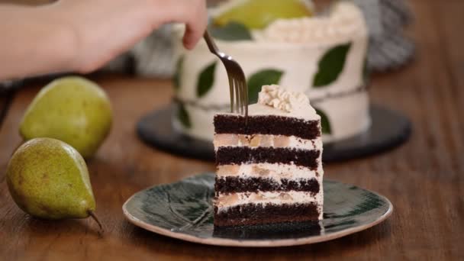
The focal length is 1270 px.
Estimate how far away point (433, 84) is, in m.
1.488
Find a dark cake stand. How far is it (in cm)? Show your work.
Location: (338, 150)
Edges: (141, 136), (409, 134)
Apparent size = √((409 - 141)² + (136 - 134)²) = 268 px
Actual size ≈ 26.5 cm
Distance from the camera = focal length × actual size / apparent size = 1270 × 26.5 / 268 = 125.6 cm
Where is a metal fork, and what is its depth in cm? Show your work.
Location: (233, 78)
Edges: (207, 30), (247, 120)
Apparent size = √((247 - 207)² + (120 - 30)²) = 98 px
Actual size ≈ 8.0 cm
Distance from the camera = focal length × actual size / apparent size = 1270 × 8.0 / 98 = 103.7 cm
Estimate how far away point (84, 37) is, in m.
0.926
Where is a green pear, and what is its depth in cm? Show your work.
Location: (50, 180)
Edges: (14, 153), (101, 227)
Apparent size = √((101 - 14)² + (227 - 153)²) = 114 px
Actual size ≈ 8.9 cm
Distance from the camera = focal length × actual size / apparent size = 1270 × 8.9 / 114 = 99.1 cm
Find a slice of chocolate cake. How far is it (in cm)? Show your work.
Location: (269, 162)
Edges: (255, 223), (284, 88)
Apparent size = √((284 - 255)² + (223 - 88)²) = 138 px
Actual size ≈ 10.7 cm
Distance from the camera = focal length × actual size / apparent size = 1270 × 10.7 / 138 = 98.5 cm
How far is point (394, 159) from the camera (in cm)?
120.0
